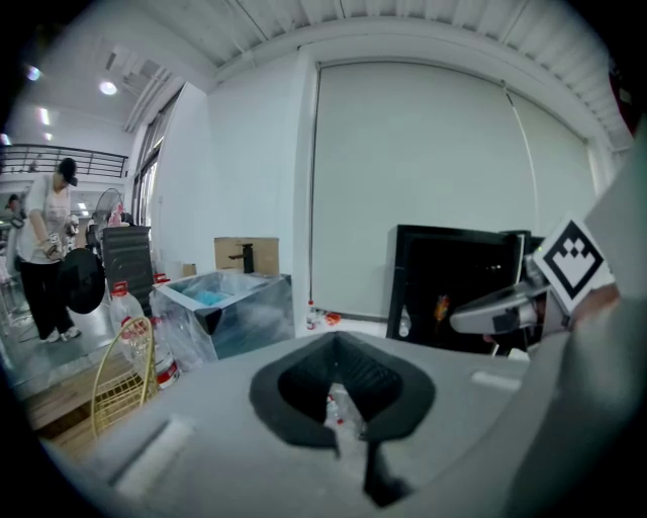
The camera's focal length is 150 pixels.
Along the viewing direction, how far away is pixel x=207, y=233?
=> Approximately 112.0 centimeters.
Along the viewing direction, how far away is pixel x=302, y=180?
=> Approximately 95.0 centimeters.
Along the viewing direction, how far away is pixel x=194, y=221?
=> Approximately 116.7 centimeters.
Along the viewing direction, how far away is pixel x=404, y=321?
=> Approximately 51.0 centimeters.
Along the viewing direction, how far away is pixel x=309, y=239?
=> Approximately 110.1 centimeters.
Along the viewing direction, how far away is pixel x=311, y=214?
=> Approximately 107.4 centimeters.
